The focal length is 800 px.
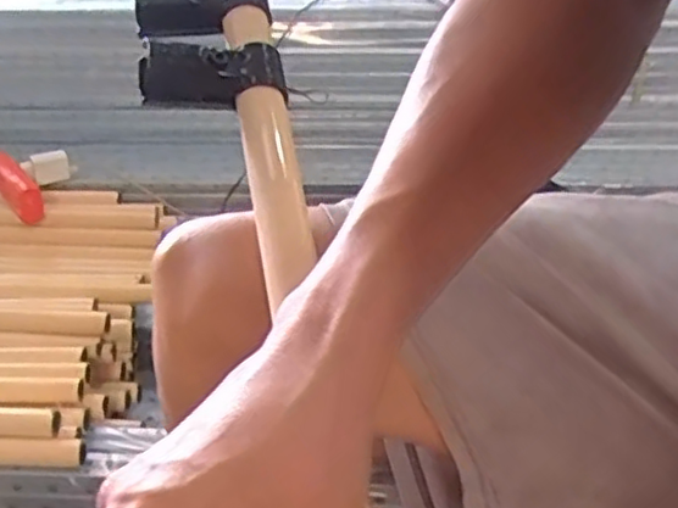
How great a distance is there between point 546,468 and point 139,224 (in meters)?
0.978

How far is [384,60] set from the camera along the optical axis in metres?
1.451

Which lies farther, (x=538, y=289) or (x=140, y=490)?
(x=538, y=289)

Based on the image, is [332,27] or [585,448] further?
[332,27]

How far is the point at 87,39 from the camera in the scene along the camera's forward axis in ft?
4.350

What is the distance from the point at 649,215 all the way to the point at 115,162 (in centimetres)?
105.4

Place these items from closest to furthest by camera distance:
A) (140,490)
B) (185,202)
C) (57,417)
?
(140,490) → (57,417) → (185,202)

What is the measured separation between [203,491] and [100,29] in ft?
4.023

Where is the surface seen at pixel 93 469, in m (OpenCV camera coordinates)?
(-0.244, 0.214, 0.785)

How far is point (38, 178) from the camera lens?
1262 millimetres

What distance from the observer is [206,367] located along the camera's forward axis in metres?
0.428

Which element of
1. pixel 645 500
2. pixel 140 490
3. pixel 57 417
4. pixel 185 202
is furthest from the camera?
pixel 185 202

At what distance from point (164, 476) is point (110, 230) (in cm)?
104.0

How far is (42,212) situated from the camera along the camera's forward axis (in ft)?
3.844

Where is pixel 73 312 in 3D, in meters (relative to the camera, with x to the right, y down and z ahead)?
(-0.323, 0.071, 0.963)

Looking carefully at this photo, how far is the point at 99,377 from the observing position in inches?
37.84

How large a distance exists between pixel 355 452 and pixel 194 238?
7.98 inches

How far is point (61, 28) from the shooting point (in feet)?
4.370

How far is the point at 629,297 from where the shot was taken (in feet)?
1.206

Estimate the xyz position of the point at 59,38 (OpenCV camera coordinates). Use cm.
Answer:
(-47.8, -36.8, 134.3)

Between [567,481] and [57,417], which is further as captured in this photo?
[57,417]

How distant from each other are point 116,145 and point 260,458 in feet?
3.914

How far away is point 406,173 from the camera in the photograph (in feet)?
0.943
